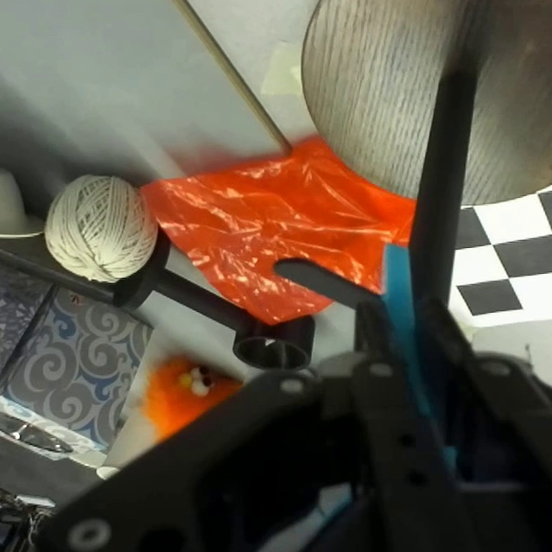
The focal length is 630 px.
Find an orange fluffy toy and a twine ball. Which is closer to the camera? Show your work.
Orange fluffy toy: at (187, 388), depth ≈ 67.3 cm
Twine ball: at (99, 228), depth ≈ 44.0 cm
Depths: 44.0 < 67.3
Closer to the camera: twine ball
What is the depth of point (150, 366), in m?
0.71
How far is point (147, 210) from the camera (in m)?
0.46
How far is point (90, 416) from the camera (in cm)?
58.1
